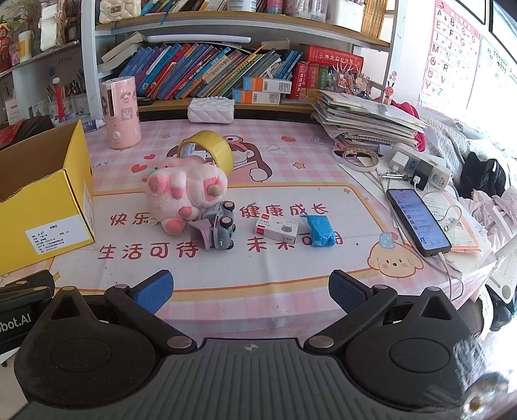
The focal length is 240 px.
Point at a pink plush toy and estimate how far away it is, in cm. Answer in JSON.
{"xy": [184, 187], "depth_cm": 27.4}
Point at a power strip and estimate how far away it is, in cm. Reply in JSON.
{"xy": [440, 174], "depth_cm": 41.9}
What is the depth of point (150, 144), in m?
0.508
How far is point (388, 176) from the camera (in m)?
0.443
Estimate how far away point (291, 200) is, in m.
0.379
